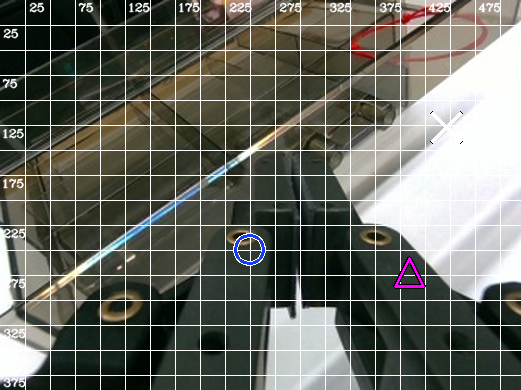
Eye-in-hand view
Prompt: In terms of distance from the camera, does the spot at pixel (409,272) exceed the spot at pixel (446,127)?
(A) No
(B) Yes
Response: A

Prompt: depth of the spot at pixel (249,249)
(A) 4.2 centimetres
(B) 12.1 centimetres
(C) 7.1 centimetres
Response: C

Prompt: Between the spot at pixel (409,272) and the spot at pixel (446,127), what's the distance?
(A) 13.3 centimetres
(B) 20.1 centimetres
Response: B

